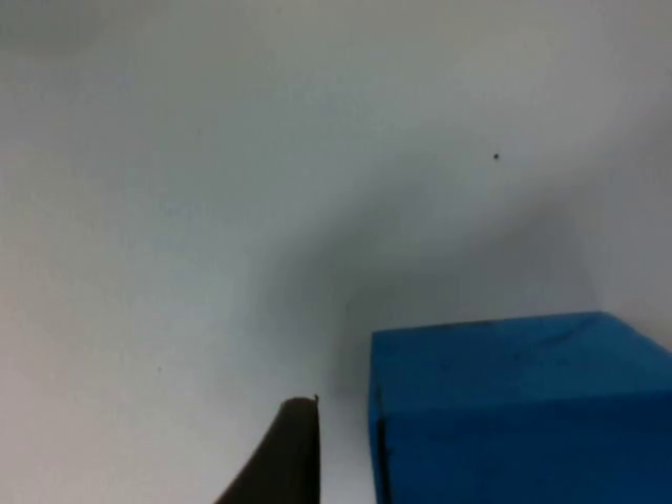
**Question:** Between the spot at pixel (229, 354) and the blue cube @ (513, 411), what's the distance?
**Answer:** Estimated: 2.8 in.

**Question:** Please report the distance between the lens and the blue cube @ (513, 411).
**Answer:** I'd estimate 3.6 in.

**Question:** From the camera, how far is the spot at pixel (547, 326)?
**Answer:** It's roughly 5.1 in from the lens.

**Question:** Between the spot at pixel (547, 326) and the spot at pixel (217, 479), what's the distance?
**Answer:** About 3.2 in, straight-line.

**Question:** Depth estimate for the spot at pixel (217, 479), please.
**Answer:** Close to 5.8 in.

**Question:** How far off is the spot at pixel (595, 29) from whoever took this picture?
**Answer:** 5.1 in.

